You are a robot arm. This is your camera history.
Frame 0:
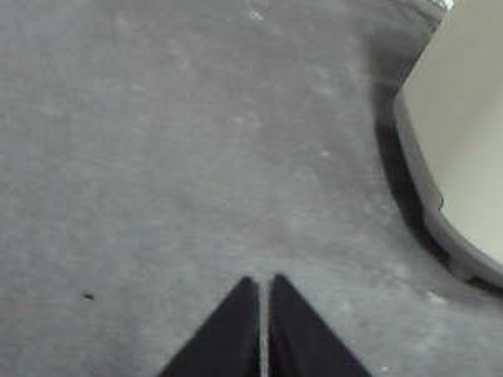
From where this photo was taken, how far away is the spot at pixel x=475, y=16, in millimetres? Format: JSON {"estimate_mm": 361}
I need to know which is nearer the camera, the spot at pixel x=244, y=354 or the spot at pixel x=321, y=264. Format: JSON {"estimate": "spot at pixel x=244, y=354"}
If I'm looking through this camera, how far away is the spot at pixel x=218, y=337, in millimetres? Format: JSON {"estimate_mm": 100}
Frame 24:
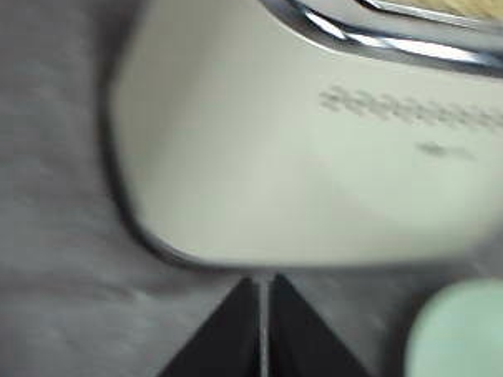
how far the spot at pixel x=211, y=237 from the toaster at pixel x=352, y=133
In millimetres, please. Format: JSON {"estimate_mm": 96}
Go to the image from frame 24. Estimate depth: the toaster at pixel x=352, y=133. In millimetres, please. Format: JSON {"estimate_mm": 343}
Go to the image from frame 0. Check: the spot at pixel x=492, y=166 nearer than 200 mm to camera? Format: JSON {"estimate": false}
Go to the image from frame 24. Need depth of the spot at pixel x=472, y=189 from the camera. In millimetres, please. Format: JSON {"estimate_mm": 417}
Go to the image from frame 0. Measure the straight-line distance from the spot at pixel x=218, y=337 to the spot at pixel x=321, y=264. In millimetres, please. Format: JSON {"estimate_mm": 231}
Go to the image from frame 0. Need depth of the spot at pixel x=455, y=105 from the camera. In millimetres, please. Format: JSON {"estimate_mm": 357}
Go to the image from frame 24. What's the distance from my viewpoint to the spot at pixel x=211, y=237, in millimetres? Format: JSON {"estimate_mm": 389}
